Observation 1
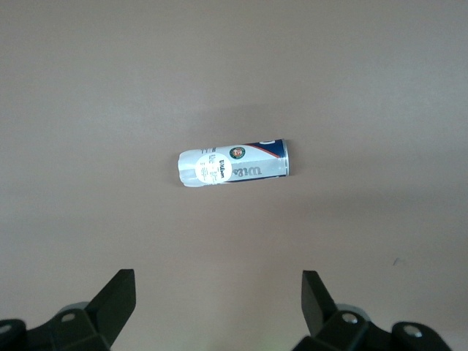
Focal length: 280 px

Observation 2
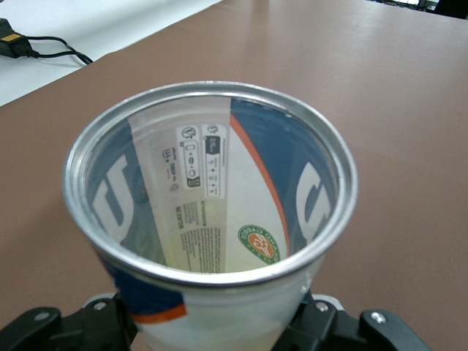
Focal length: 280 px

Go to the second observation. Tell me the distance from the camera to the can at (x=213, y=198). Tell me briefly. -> The can at (x=213, y=198) sits 6.9in from the camera.
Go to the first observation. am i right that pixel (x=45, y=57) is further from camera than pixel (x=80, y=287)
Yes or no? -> No.
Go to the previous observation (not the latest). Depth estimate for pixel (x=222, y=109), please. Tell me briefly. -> The camera sees pixel (x=222, y=109) at a depth of 22.7in.
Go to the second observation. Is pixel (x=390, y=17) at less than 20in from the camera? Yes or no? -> No.
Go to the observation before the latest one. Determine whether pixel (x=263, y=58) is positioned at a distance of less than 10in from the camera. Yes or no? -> No.
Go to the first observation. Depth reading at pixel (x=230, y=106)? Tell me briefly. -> The photo places pixel (x=230, y=106) at a depth of 22.7in.
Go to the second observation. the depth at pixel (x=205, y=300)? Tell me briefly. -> The camera is separated from pixel (x=205, y=300) by 3.2in.
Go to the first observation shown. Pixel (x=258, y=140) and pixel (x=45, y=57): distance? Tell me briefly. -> A string stretched from pixel (x=258, y=140) to pixel (x=45, y=57) would measure 18.1in.
